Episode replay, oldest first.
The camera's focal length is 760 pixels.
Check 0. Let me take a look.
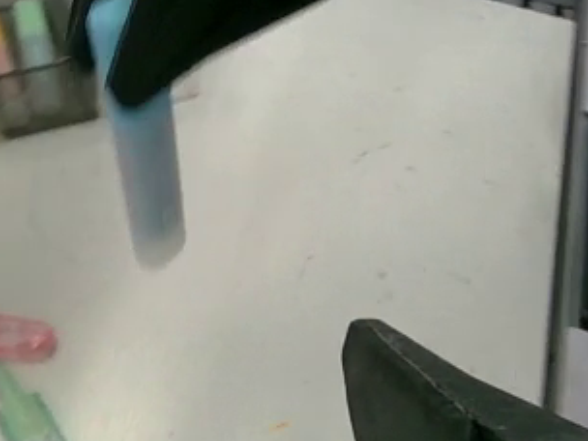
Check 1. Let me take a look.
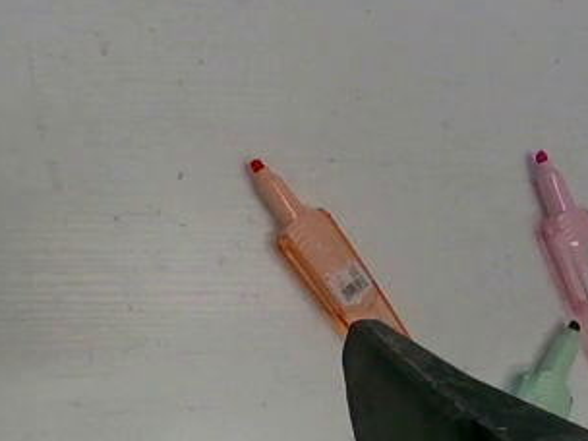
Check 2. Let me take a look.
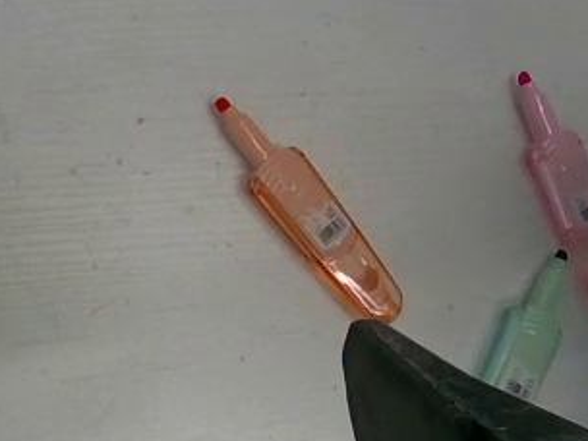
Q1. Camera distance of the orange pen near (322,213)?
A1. Roughly 31.3 cm.

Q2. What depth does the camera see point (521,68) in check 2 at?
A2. Maybe 37.8 cm.

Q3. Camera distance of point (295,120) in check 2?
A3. Depth: 32.7 cm.

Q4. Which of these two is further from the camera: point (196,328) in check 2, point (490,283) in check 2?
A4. Point (490,283) in check 2 is more distant.

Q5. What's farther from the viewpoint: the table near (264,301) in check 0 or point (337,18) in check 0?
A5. Point (337,18) in check 0 sits farther back.

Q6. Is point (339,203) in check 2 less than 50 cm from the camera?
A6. Yes.

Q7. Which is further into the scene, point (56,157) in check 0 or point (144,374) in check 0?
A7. Point (56,157) in check 0 is the more distant one.

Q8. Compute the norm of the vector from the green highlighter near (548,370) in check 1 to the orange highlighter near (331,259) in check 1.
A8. That's roughly 11.9 cm.

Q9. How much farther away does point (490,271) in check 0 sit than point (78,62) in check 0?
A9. It's 29.2 cm farther away.

